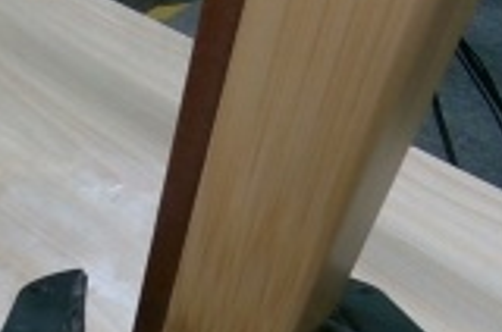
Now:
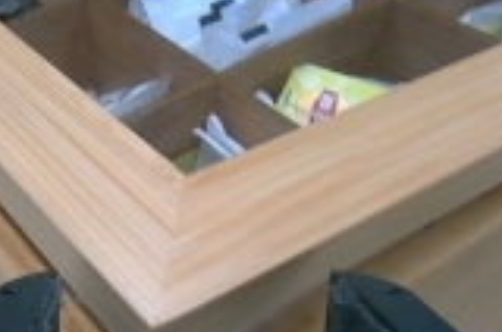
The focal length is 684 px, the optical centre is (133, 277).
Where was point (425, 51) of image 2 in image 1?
out of view
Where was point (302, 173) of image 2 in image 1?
out of view
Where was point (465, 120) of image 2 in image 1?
out of view
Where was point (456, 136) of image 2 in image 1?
out of view
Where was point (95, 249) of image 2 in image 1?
out of view
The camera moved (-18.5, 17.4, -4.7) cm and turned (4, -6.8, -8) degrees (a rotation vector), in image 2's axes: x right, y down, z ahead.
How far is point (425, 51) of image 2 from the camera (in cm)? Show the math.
Same point in image 1: out of view, so can't triangulate
Depth by eye ≈ 20.6 cm
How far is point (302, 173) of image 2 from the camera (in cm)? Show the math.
Same point in image 1: out of view, so can't triangulate
Depth by eye ≈ 10.9 cm
